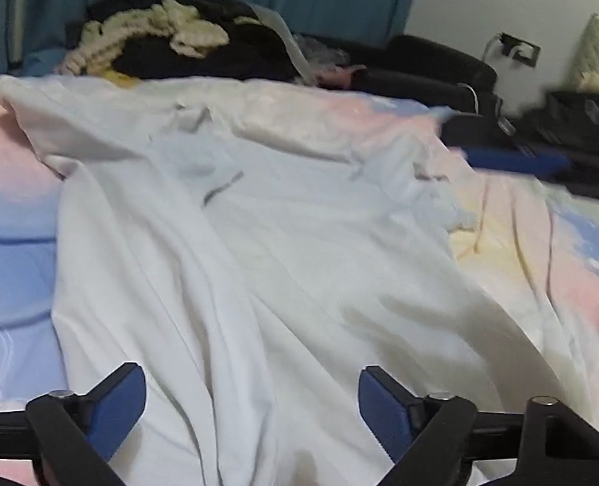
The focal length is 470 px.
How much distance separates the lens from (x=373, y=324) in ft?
1.086

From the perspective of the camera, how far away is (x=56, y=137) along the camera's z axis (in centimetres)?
39.0

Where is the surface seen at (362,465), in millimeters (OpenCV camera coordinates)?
(34, 110, 213)

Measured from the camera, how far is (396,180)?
529 mm

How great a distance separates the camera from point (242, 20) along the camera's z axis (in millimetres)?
1378

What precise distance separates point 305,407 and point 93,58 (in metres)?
1.267

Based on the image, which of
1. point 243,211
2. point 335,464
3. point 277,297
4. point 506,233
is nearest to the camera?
point 335,464

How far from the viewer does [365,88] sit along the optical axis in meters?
1.280

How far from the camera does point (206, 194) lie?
16.05 inches

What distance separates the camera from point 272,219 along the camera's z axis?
42.1 centimetres

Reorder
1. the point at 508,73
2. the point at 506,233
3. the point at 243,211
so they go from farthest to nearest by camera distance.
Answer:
the point at 508,73
the point at 506,233
the point at 243,211

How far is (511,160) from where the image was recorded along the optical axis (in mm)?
180

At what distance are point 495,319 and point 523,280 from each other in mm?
175

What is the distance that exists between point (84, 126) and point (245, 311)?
24.0 cm

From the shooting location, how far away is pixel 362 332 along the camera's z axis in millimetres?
323

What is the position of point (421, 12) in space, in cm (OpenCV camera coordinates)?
(58.6, -106.5, 192.7)

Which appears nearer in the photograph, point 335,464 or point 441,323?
point 335,464

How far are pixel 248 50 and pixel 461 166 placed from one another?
2.696 feet

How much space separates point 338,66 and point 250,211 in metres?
1.503

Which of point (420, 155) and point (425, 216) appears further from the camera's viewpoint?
point (420, 155)

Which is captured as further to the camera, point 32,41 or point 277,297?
point 32,41

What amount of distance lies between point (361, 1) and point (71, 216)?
195.0cm

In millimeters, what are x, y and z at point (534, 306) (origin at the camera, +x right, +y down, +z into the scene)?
(239, 61, 426)
